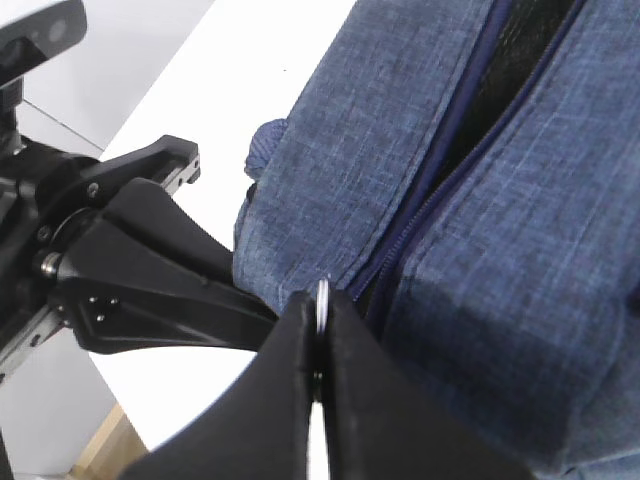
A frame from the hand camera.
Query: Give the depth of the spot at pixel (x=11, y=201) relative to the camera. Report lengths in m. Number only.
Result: 0.151
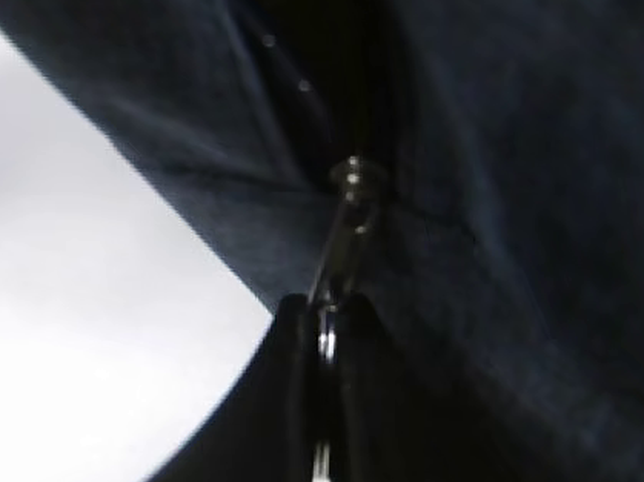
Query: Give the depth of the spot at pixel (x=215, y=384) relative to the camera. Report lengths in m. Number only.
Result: 0.178
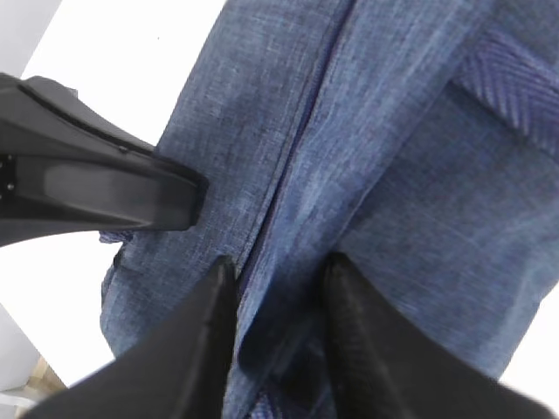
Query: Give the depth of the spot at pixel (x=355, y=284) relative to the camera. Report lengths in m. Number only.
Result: 0.097
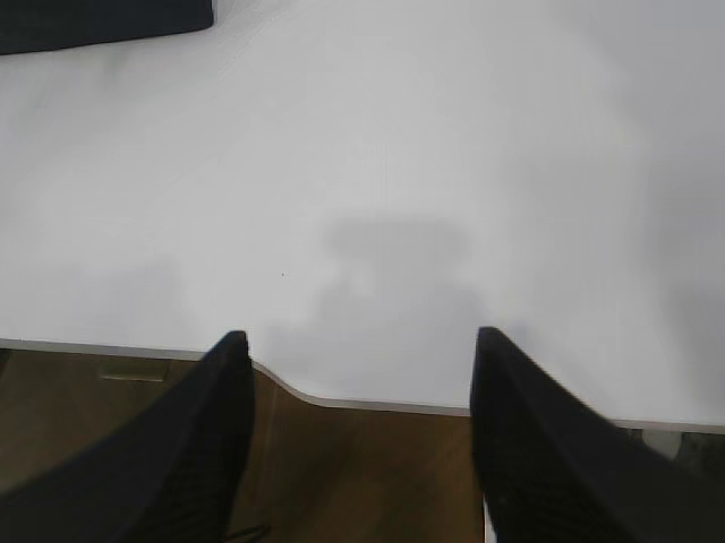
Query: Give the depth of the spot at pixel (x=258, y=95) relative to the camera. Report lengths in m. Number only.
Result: 0.490
